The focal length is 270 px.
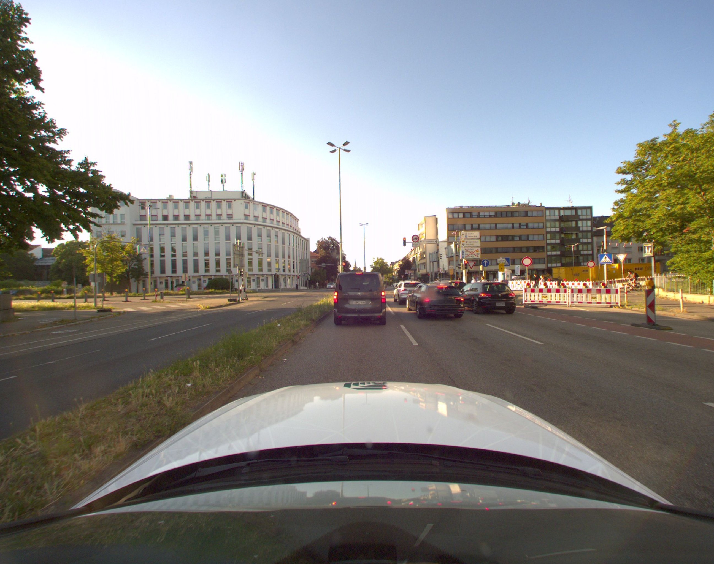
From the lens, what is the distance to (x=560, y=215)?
63629mm

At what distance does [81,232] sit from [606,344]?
22838 millimetres

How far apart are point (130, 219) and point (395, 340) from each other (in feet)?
246

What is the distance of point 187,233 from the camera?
6035 cm

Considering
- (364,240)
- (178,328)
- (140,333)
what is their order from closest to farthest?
(140,333) < (178,328) < (364,240)

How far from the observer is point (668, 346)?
5.89 meters

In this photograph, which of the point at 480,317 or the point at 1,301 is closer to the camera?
the point at 480,317

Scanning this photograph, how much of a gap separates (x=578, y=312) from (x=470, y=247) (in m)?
14.5

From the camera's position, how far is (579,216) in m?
63.0

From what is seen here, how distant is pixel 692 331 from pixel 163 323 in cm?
1861

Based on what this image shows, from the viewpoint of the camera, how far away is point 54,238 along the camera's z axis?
43.4 feet

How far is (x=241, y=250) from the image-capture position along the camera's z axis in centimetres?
3138

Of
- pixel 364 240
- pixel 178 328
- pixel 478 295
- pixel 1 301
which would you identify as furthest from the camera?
pixel 364 240

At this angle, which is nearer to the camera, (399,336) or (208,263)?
(399,336)

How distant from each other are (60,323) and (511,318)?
68.5 ft

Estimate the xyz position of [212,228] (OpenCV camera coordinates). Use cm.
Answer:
(-3406, -1158, 6082)

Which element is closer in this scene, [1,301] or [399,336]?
[399,336]

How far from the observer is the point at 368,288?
9.11 meters

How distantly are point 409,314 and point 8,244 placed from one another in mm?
21692

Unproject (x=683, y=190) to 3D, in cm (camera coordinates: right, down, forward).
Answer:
(1907, -525, 1585)

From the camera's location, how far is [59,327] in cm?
1257

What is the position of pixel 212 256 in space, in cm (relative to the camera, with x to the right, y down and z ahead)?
(-3399, -543, 6078)

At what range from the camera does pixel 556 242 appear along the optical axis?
6348 centimetres
